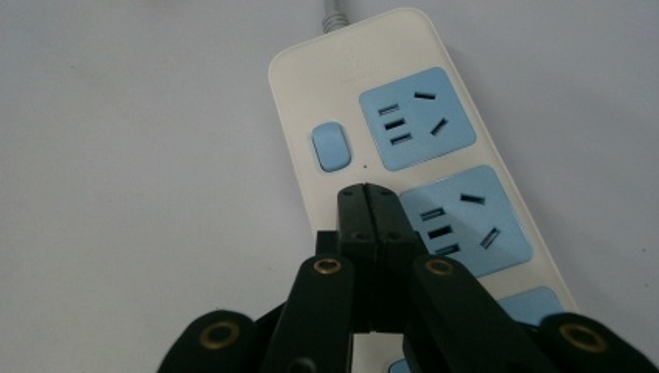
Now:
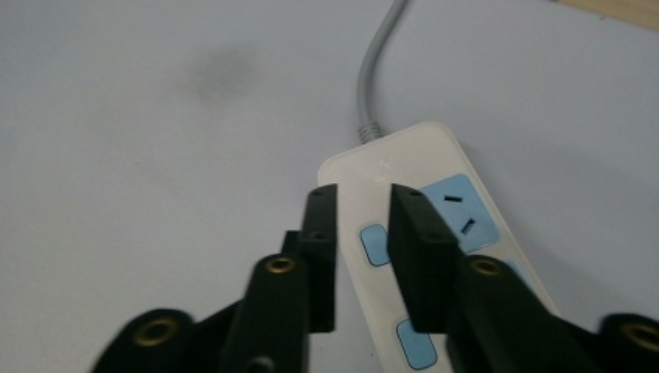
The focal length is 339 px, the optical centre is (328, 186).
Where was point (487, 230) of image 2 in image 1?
[462, 132]
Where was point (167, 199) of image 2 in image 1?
[105, 106]
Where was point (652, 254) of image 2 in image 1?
[648, 171]
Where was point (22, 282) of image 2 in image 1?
out of view
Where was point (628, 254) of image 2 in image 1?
[622, 171]
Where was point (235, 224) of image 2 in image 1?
[181, 134]
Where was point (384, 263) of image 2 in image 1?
[337, 168]
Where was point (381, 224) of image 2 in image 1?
[338, 124]
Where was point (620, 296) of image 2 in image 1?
[607, 216]
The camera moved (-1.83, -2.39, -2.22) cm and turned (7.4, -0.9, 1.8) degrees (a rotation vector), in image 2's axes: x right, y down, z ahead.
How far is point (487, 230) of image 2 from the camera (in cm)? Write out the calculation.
In image 1: (462, 132)
Lens distortion: small
With the camera's turn undone = (462, 132) rotated by (-7.4, 0.9, -1.8) degrees = (465, 172)
Disparity in y = 172 − 230 = -58 px
Pixels from centre = 172 − 186 = -14 px
Depth = (focal length × move down − pixels from centre × move ahead) ÷ disparity = (339 × (-2.39) − (-14) × (-2.22)) ÷ (-58) = (-810.21 − 31.08) ÷ (-58) = -841.29 ÷ (-58) = 14.5 cm
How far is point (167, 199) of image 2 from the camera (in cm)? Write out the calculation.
In image 1: (105, 106)
Lens distortion: small
With the camera's turn undone = (105, 106) rotated by (-7.4, 0.9, -1.8) degrees = (115, 158)
Disparity in x = 115 − 167 = -52 px
Pixels from centre = 115 − 328 = -213 px
Depth = (focal length × move right − pixels from centre × move ahead) ÷ disparity = (339 × (-1.83) − (-213) × (-2.22)) ÷ (-52) = (-620.37 − 472.86) ÷ (-52) = -1093.23 ÷ (-52) = 21.0 cm
